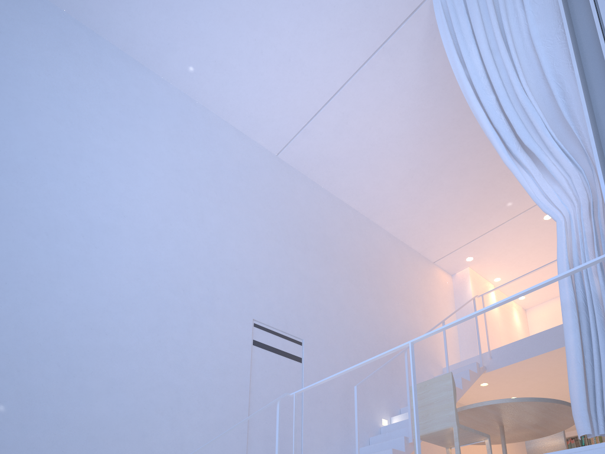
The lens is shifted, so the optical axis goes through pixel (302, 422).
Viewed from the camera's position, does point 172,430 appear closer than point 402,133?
Yes

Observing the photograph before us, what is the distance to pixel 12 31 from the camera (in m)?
2.20

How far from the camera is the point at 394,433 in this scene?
2.99m

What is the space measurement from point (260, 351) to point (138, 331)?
2.32ft

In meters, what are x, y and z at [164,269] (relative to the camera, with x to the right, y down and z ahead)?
(-0.69, -0.77, 2.44)

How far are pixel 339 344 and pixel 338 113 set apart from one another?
137cm

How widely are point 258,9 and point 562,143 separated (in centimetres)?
171

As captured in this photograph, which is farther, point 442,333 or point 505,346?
point 442,333

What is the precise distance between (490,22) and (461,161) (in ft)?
4.20

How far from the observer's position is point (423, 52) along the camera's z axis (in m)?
2.58

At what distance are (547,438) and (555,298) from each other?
9.73ft

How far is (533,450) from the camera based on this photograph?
2.45m

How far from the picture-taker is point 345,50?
2.58m

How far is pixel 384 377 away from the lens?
3407mm

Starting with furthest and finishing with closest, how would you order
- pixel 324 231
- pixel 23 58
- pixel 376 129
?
pixel 324 231 → pixel 376 129 → pixel 23 58

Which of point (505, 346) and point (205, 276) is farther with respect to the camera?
point (505, 346)

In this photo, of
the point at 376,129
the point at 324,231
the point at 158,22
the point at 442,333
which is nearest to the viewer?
the point at 158,22

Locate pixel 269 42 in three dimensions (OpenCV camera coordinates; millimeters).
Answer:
(-171, -1986, 2540)

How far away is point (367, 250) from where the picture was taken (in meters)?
3.64

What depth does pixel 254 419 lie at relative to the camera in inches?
102

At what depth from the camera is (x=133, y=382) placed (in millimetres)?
2185

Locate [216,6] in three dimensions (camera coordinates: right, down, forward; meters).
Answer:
(-0.42, -2.04, 2.38)

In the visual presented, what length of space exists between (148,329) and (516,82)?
1.79 m
